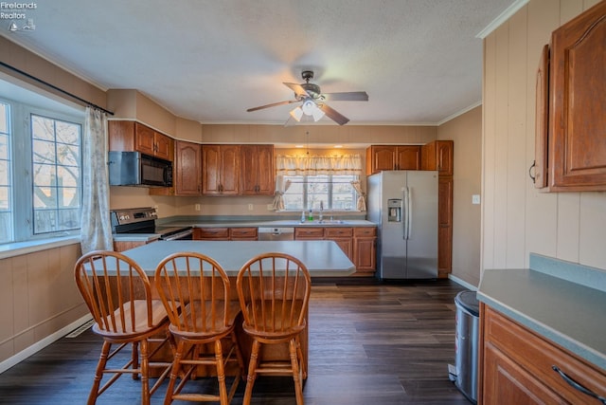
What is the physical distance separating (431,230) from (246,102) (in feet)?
10.9

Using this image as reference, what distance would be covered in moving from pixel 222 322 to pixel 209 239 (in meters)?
2.75

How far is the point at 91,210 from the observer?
2762mm

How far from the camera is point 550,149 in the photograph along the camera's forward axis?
119 cm

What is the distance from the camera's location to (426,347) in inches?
90.4

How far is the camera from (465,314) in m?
1.79

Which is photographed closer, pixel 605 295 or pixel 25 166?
pixel 605 295

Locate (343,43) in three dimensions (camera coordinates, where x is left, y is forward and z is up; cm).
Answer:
(-33, 210, 129)

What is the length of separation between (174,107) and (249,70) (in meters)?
1.76

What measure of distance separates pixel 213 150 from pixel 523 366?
4445 millimetres

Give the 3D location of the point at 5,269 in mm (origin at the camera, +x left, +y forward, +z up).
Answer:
(2318, 2018, -523)

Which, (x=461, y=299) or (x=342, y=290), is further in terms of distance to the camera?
(x=342, y=290)

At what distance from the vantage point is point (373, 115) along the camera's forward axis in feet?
13.1

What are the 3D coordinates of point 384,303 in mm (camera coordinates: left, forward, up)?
(-1016, 3215, -1256)

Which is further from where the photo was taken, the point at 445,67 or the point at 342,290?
the point at 342,290

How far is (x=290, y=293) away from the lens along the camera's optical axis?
1784 mm

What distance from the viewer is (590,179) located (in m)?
1.04

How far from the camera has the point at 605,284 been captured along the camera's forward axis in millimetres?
1203

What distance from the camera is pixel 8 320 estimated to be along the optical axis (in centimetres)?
204

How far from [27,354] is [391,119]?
499cm

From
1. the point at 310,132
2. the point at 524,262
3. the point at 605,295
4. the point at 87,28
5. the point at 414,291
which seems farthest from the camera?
the point at 310,132

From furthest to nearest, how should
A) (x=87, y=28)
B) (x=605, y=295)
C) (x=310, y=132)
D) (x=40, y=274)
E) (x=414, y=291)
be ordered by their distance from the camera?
(x=310, y=132) → (x=414, y=291) → (x=40, y=274) → (x=87, y=28) → (x=605, y=295)

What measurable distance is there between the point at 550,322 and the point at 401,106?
325 centimetres
